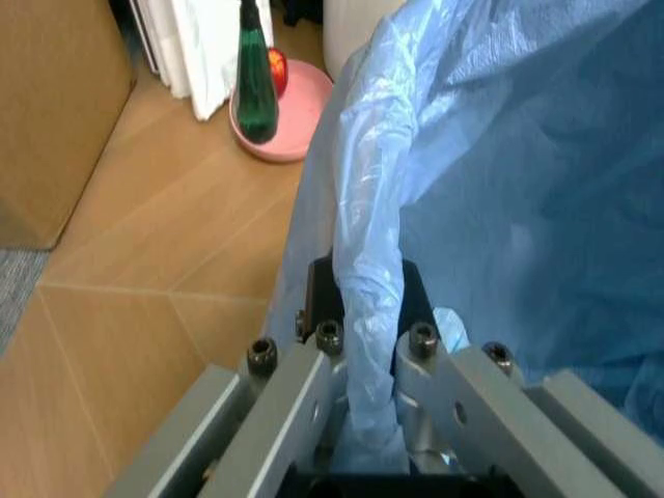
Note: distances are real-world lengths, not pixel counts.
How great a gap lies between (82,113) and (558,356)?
0.69 metres

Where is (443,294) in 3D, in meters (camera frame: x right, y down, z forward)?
(0.083, 0.024, 0.244)

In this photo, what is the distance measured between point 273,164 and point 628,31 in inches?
20.81

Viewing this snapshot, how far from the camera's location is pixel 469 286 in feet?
0.78

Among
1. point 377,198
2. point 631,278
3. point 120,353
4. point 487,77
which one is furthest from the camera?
point 120,353

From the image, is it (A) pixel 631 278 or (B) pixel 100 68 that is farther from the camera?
(B) pixel 100 68

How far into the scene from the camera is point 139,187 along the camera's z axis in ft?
1.90

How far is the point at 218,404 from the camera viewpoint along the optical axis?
74mm

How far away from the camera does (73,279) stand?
0.50 m

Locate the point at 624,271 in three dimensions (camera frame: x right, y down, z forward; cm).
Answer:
(17.0, 0.9, 19.3)

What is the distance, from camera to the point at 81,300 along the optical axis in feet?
1.59

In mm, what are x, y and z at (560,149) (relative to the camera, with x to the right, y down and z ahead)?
(125, -41, 182)

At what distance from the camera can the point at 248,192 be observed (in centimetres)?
58.7

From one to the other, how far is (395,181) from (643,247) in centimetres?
17.4

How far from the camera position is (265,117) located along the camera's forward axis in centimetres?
60.9

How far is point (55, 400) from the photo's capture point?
425 mm

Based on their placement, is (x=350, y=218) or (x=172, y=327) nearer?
(x=350, y=218)

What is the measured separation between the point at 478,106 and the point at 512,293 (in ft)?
0.36

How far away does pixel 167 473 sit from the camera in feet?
0.20

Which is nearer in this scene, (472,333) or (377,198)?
(377,198)

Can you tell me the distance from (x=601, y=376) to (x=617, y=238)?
7.0cm

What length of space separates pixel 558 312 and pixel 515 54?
5.45 inches

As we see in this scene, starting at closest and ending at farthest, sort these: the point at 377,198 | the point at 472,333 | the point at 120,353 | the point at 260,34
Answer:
the point at 377,198 < the point at 472,333 < the point at 120,353 < the point at 260,34
